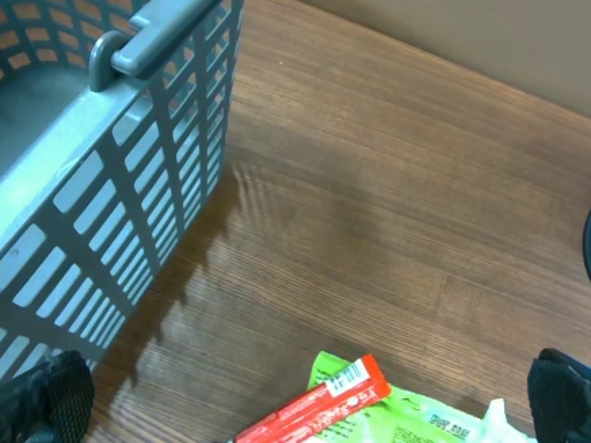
> How far ahead of your fingertips is the red-white packet, counting only the way the gripper faces?
Options: 3.9 in | 6.9 in
6.9 in
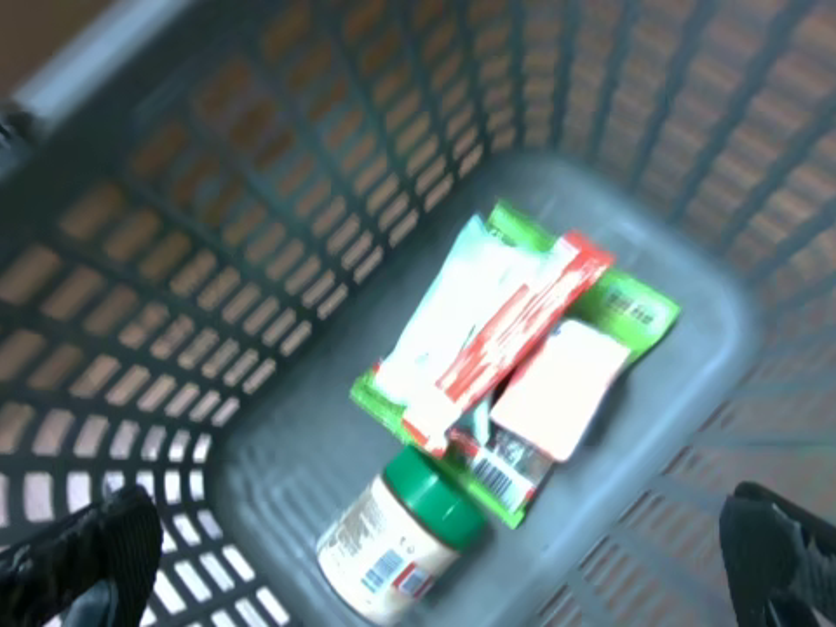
> How far ahead of your fingertips is the green lid, counting only the way the gripper faces?
Options: 9.1 in | 6.3 in
6.3 in
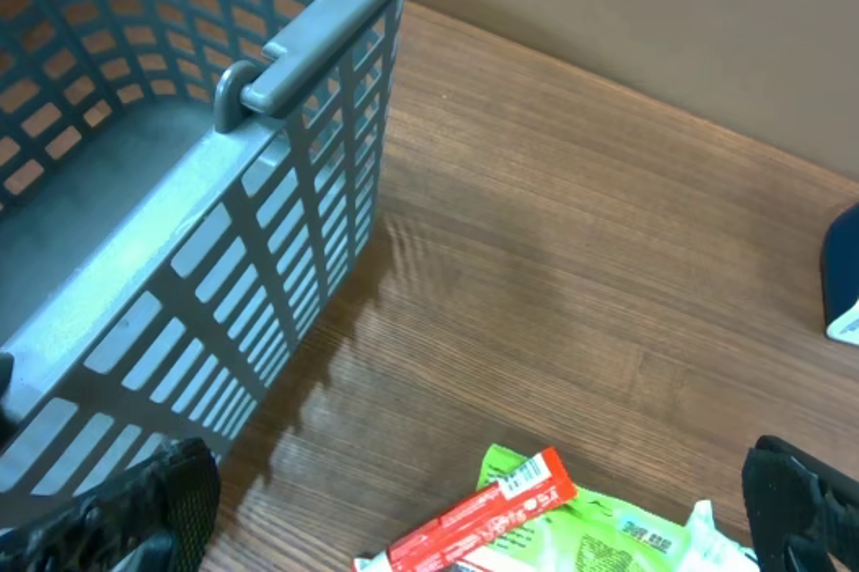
> How far ahead of your fingertips is the red-white packet, counting only the way the gripper faces?
Options: 6.8 in | 63.9 in | 30.3 in | 14.4 in
6.8 in
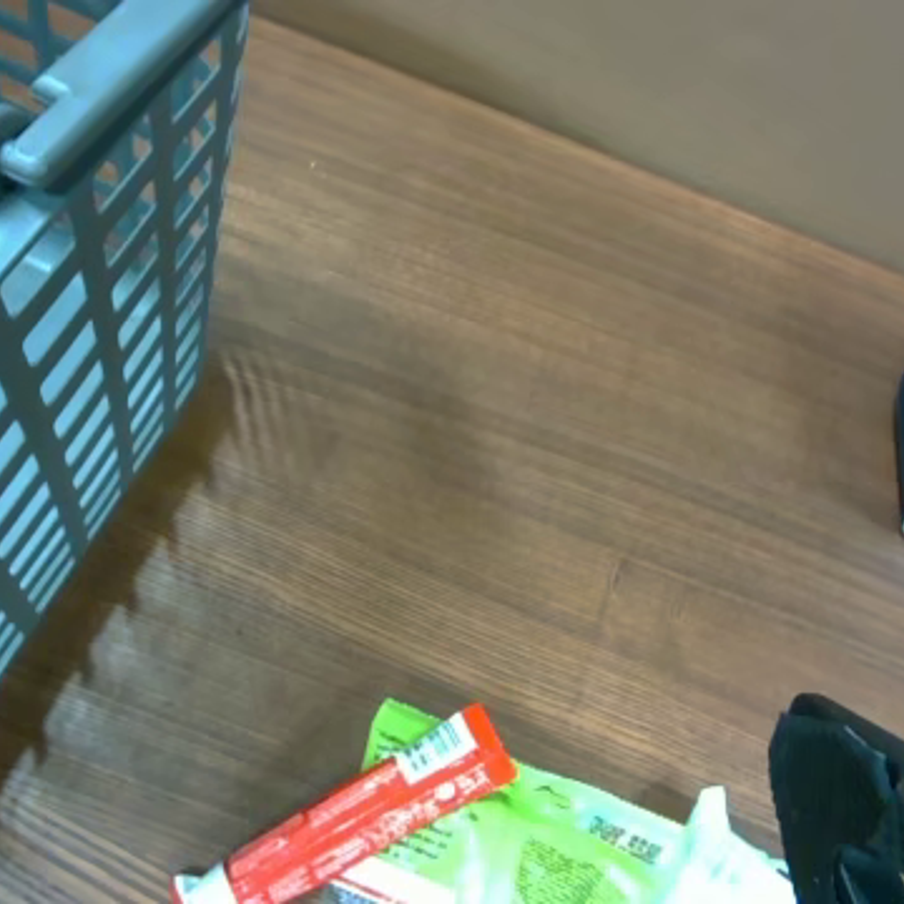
> How far ahead of your fingertips is the red-white packet, counting only the way the gripper faces?
Options: 11.6 in | 32.8 in | 19.5 in | 6.9 in
6.9 in
